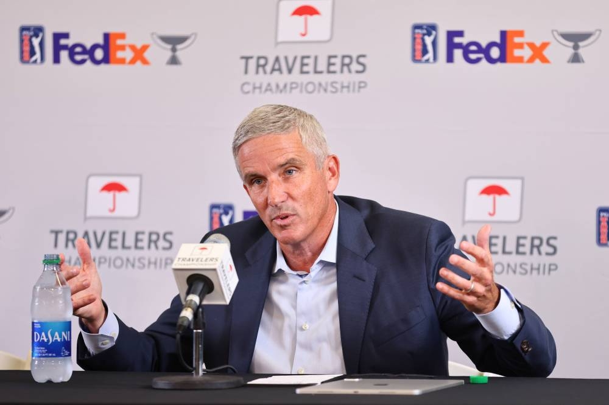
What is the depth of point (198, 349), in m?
6.015
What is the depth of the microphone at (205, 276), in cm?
601.8
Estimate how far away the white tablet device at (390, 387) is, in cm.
597.1
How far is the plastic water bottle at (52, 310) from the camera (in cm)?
612.5
